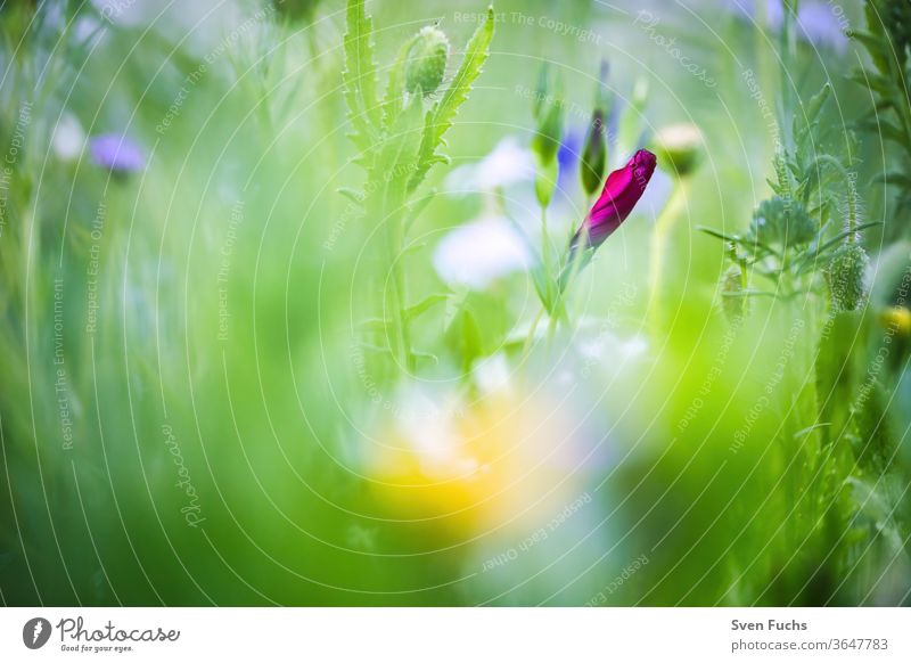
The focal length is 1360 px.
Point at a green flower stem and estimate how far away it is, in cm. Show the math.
Position in the image: (397, 295)
Opposite edges: (393, 215), (409, 370)
Size in the image = sqrt((409 - 393)**2 + (370 - 215)**2) = 156 px
Actual size ~ 4.2 cm
Distance = focal length * actual size / size in the image = 1360 * 4.2 / 156 = 36.6 cm
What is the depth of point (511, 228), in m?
0.374
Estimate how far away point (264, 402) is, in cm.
36.7
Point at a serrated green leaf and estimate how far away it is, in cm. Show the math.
Position in the image: (452, 98)
Opposite edges: (411, 189), (491, 7)
Size in the image = sqrt((491 - 411)**2 + (189 - 7)**2) = 199 px
Actual size ~ 5.4 cm
Distance = focal length * actual size / size in the image = 1360 * 5.4 / 199 = 36.9 cm
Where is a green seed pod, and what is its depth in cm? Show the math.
Position in the image: (847, 277)
Opposite edges: (845, 310), (851, 243)
Size in the image = sqrt((851 - 845)**2 + (310 - 243)**2) = 67 px
Actual size ~ 1.9 cm
Distance = focal length * actual size / size in the image = 1360 * 1.9 / 67 = 38.6 cm
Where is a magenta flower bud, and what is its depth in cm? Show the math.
Position in the image: (616, 199)
Opposite edges: (574, 251), (650, 153)
Size in the image = sqrt((650 - 574)**2 + (251 - 153)**2) = 124 px
Actual size ~ 3.4 cm
Distance = focal length * actual size / size in the image = 1360 * 3.4 / 124 = 37.3 cm
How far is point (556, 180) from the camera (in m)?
0.372
